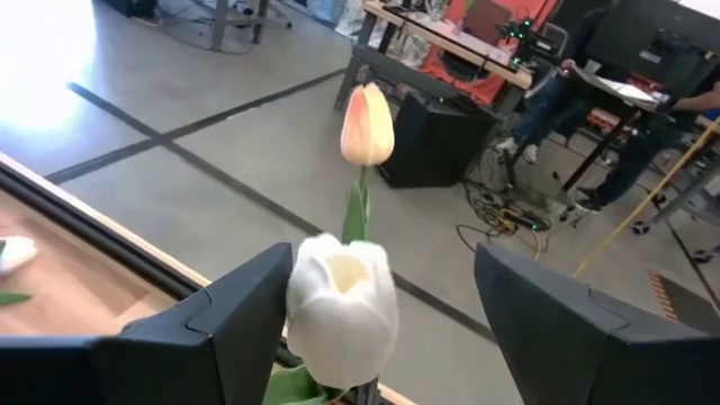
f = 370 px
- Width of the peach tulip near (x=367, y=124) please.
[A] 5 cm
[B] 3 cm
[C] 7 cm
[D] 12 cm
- [B]
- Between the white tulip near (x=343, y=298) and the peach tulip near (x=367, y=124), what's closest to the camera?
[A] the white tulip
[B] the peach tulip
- [A]
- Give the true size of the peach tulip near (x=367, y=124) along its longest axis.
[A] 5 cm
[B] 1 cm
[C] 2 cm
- [A]
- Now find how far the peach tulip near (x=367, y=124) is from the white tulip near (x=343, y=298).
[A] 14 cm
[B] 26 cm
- [A]
